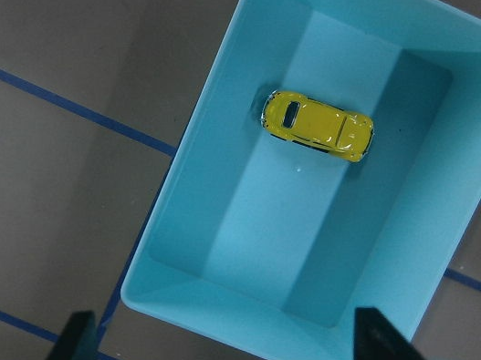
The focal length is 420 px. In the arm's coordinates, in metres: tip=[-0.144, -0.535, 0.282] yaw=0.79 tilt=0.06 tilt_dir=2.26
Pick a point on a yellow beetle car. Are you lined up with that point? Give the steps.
Yellow beetle car: at (295, 118)
Spot straight below the gripper: (201, 208)
Error right in the picture ≈ 0.088 m
Error up in the picture ≈ 0.090 m
Picture right, in the arm's axes = (cos(yaw), sin(yaw)) = (cos(0.79), sin(0.79)) = (0.704, 0.710)
Picture up, in the arm's axes = (-sin(yaw), cos(yaw)) = (-0.710, 0.704)
Move = error right × picture right + error up × picture up = 0.088 × (0.704, 0.710) + 0.090 × (-0.710, 0.704) = (-0.002, 0.126) m
Target = tip + move = (-0.144, -0.535) + (-0.002, 0.126) = (-0.146, -0.409) m
Distance to move = √((-0.002)² + 0.126²) = 0.126 m
Lined up (within 0.02 m)? 0.126 ≥ 0.02, so no
